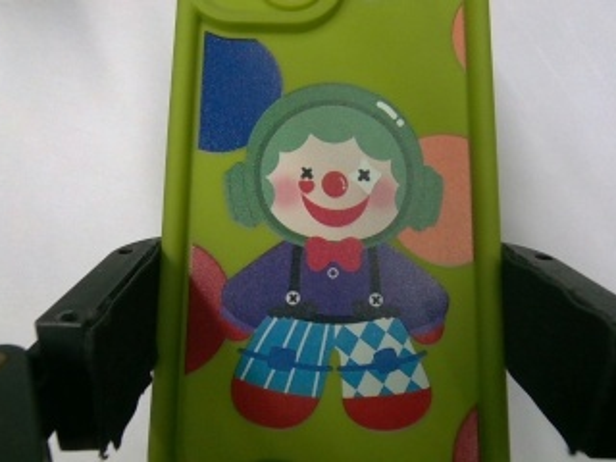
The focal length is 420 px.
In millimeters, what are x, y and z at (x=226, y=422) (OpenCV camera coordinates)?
(-16, 37, 80)

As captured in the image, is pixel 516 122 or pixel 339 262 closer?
pixel 339 262

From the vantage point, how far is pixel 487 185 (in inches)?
3.33

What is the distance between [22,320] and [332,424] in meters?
0.11

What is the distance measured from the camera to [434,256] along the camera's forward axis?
0.276 ft

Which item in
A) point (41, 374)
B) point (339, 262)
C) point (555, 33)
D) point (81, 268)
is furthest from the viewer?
point (555, 33)

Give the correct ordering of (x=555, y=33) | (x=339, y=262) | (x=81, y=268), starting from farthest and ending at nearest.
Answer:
1. (x=555, y=33)
2. (x=81, y=268)
3. (x=339, y=262)

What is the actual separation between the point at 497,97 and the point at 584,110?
1.25 inches

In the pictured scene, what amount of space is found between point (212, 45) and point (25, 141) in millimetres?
102

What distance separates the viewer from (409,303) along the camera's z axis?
8.3 centimetres

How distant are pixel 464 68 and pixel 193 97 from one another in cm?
5.6

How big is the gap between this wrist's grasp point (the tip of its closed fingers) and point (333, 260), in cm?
3.0

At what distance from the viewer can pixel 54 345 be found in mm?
58

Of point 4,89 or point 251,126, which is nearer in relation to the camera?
point 251,126

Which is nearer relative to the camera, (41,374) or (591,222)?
(41,374)

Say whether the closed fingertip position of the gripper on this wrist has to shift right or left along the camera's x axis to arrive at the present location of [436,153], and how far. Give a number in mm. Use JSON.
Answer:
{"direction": "right", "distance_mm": 23}

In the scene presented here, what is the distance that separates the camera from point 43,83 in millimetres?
151

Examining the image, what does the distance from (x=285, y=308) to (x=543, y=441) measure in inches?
4.11

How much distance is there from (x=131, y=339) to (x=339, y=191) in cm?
4.7

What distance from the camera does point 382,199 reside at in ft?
0.28

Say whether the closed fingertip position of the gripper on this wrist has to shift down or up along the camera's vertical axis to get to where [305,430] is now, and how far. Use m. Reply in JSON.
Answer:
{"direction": "down", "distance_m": 0.032}

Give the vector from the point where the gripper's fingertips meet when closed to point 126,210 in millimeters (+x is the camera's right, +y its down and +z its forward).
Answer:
(-66, -14, 30)

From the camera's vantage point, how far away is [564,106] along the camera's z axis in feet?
0.52

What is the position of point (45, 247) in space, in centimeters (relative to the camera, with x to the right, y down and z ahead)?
(-9.1, 0.6, 13.9)

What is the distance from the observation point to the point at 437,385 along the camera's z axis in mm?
82

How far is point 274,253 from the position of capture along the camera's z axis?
0.271 feet

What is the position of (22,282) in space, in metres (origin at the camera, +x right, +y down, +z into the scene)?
(-0.098, 0.017, 0.137)
